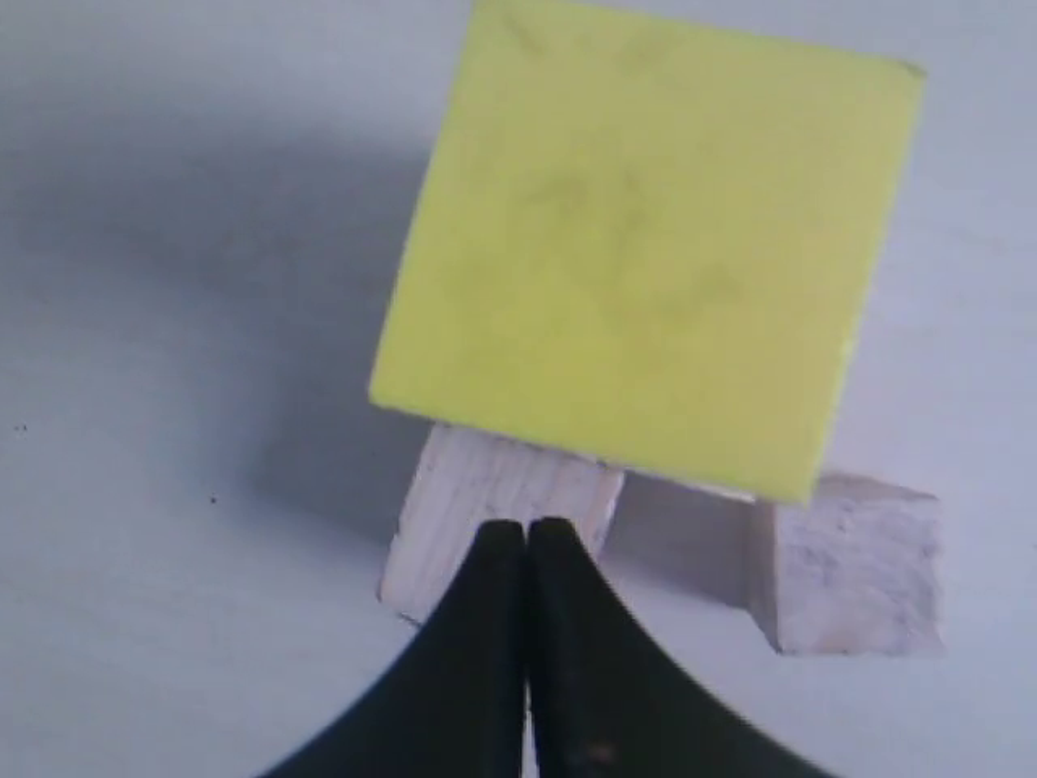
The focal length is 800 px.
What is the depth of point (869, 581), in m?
0.194
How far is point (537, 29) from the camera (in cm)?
10.7
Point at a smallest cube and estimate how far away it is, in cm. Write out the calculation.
Pixel: (844, 582)
Opposite edges: (749, 564), (937, 564)
Span in the image = 937 - 749 = 188 px
Physical span ≈ 4.6 cm
Distance from the camera = focal length * physical span / span in the image = 800 * 4.6 / 188 = 19.6 cm
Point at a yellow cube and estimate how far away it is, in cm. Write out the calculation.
Pixel: (645, 239)
Opposite edges: (427, 180), (864, 289)
Span in the image = sqrt((864 - 427)^2 + (289 - 180)^2) = 450 px
Physical span ≈ 5.8 cm
Distance from the camera = focal length * physical span / span in the image = 800 * 5.8 / 450 = 10.3 cm
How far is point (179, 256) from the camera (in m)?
0.261
